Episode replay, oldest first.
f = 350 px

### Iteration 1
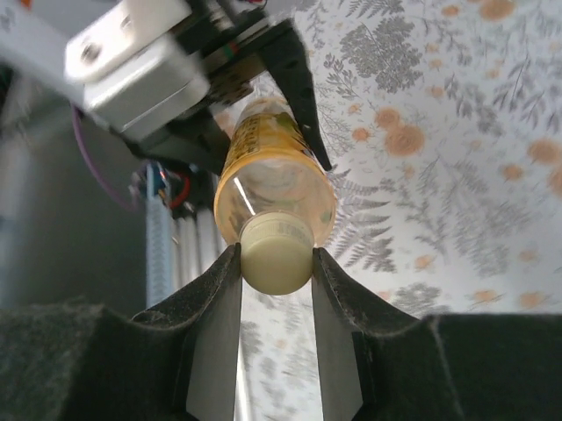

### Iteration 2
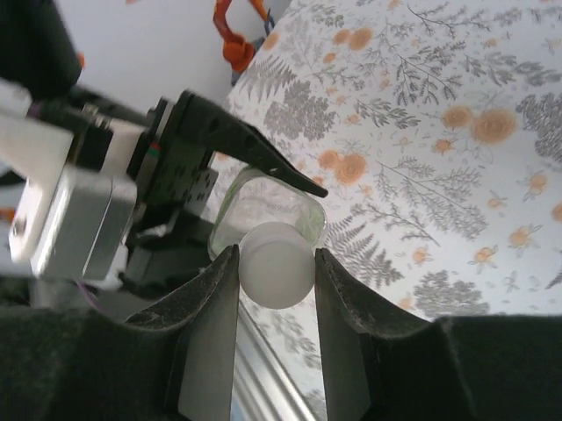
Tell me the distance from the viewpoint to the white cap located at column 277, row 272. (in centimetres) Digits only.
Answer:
13.6
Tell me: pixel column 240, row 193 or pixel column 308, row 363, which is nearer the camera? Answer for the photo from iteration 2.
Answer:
pixel column 240, row 193
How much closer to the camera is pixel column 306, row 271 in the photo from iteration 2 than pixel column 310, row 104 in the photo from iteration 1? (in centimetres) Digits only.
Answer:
7.8
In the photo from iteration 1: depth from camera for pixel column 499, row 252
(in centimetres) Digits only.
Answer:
33.4
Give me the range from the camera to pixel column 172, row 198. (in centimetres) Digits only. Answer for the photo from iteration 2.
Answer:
19.9
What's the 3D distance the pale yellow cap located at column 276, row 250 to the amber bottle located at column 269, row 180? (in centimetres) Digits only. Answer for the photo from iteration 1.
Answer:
4.5
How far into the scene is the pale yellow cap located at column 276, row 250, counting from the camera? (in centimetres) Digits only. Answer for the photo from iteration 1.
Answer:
13.2
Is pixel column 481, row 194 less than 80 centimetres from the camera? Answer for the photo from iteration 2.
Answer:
yep
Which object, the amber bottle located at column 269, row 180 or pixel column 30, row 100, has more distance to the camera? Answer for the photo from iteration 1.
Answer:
pixel column 30, row 100
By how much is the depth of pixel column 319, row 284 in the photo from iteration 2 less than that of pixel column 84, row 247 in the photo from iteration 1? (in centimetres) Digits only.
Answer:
44.2
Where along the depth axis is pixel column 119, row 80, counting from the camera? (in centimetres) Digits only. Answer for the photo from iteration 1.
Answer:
12.3
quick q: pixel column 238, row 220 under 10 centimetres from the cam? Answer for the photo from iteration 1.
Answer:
nope
